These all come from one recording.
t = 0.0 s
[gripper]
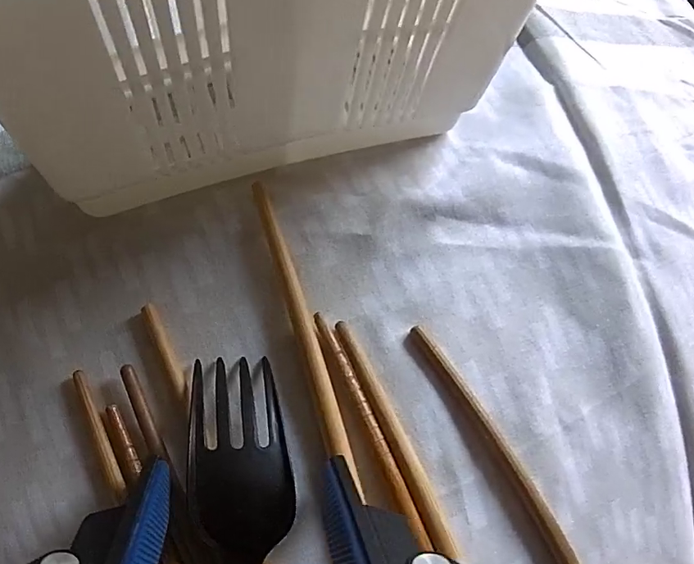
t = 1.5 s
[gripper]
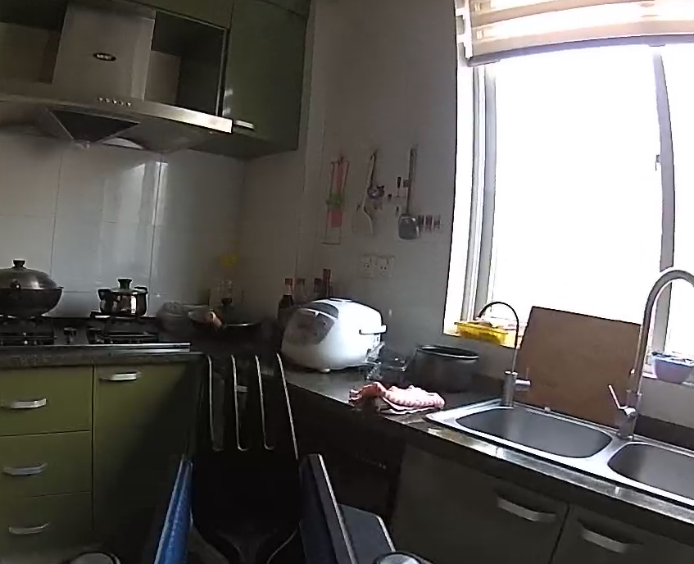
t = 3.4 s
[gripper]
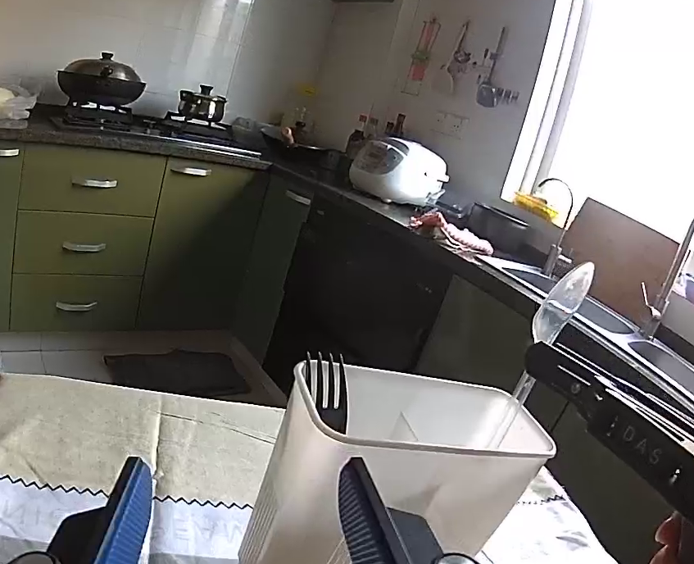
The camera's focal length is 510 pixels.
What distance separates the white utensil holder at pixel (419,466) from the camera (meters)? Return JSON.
{"result_m": 0.216}
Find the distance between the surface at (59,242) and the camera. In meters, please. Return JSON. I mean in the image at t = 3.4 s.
{"result_m": 1.436}
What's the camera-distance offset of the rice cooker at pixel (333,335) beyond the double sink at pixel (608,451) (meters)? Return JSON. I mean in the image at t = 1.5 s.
{"result_m": 0.539}
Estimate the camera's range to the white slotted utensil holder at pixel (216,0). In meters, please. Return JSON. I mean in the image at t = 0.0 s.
{"result_m": 0.082}
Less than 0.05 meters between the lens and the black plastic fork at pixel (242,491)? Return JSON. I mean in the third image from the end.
{"result": false}
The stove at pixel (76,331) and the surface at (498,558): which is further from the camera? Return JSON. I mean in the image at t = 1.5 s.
{"result": "stove at pixel (76,331)"}
